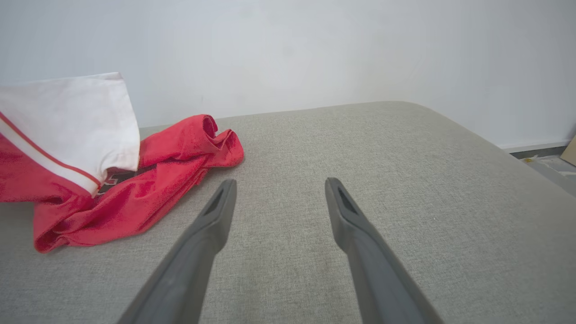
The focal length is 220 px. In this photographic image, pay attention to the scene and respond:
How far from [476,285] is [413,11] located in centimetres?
59.9

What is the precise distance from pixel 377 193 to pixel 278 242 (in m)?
0.113

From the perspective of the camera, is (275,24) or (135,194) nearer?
(135,194)

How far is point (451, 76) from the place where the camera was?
58.2 cm

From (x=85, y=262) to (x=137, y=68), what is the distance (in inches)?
19.71

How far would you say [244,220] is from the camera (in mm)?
203

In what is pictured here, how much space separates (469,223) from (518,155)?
87.0 cm

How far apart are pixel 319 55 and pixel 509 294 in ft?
1.800

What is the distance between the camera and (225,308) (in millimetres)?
150

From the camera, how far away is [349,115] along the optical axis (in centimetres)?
39.1

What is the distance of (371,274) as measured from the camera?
0.065m

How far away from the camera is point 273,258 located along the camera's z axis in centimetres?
17.6

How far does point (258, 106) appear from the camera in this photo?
0.583 metres

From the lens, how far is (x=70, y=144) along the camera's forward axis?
21.8 centimetres

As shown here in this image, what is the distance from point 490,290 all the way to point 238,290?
0.181m

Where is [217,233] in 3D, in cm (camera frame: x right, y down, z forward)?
(-2.7, 2.1, 8.4)

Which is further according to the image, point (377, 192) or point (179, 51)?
point (179, 51)

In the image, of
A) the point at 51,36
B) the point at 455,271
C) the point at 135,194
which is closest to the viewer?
the point at 455,271

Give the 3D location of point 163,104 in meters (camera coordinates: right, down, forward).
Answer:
(-0.321, -0.191, 0.556)

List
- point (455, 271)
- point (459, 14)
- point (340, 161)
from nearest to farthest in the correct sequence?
point (455, 271) < point (340, 161) < point (459, 14)

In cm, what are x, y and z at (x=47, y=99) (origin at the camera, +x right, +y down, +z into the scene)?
(-25.2, -8.4, 21.5)

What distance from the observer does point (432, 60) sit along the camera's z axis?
558 mm

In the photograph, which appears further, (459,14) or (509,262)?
(459,14)
